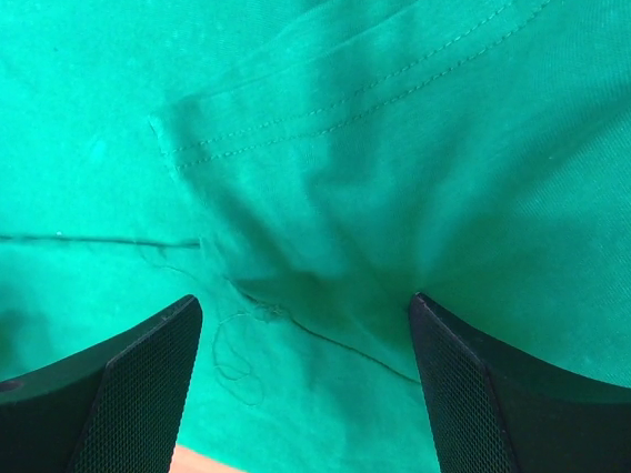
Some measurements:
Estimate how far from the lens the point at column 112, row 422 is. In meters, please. 0.087 m
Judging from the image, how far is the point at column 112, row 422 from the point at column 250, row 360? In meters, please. 0.097 m
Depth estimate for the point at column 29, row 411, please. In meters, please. 0.063 m
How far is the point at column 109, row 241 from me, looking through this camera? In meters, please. 0.201 m
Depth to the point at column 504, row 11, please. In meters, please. 0.107 m
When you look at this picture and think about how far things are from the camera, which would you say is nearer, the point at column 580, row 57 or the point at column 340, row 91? the point at column 580, row 57
